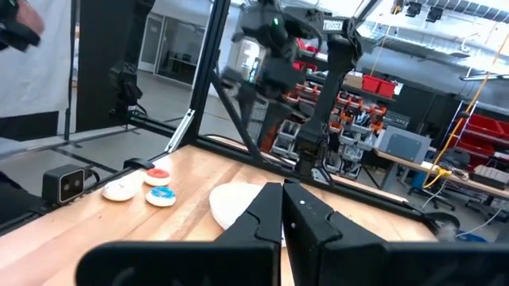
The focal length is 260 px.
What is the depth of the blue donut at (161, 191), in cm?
44.1
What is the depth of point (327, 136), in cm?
71.9
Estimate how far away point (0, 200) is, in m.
0.350
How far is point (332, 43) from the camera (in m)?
0.665
